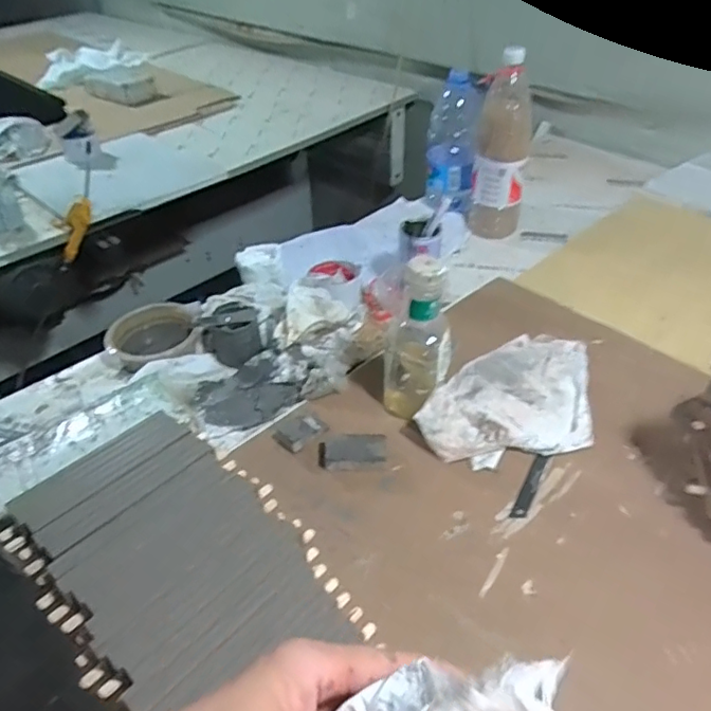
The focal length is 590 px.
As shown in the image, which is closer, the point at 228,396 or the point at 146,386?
the point at 146,386

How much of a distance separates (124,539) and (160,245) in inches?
50.22

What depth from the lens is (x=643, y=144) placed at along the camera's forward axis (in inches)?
52.91

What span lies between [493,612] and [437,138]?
2.807 ft

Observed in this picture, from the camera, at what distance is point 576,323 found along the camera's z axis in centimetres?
86.9

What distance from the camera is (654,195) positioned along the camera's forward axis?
1.18 m

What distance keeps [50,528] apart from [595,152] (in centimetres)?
139.8

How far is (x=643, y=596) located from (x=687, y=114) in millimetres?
1111

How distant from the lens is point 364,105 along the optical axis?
1.55 meters

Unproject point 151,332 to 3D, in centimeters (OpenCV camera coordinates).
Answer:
(-29.9, -3.3, 86.5)

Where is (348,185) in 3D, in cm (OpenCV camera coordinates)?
(-2.5, -62.4, 216.8)

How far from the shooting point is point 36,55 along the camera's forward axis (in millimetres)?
2267

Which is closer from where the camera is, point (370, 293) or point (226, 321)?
point (226, 321)

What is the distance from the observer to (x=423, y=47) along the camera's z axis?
1522 mm

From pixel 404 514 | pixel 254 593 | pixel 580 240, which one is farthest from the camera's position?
pixel 580 240

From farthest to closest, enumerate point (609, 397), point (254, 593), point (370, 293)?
point (370, 293) → point (609, 397) → point (254, 593)

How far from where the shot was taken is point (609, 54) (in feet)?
4.16

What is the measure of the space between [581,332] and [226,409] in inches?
20.29

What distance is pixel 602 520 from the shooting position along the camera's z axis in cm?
60.7

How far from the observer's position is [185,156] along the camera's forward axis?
1.35 meters

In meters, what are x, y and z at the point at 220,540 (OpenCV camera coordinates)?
(-0.106, 0.145, 0.464)

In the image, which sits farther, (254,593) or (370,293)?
(370,293)

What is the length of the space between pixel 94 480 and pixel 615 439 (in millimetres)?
556
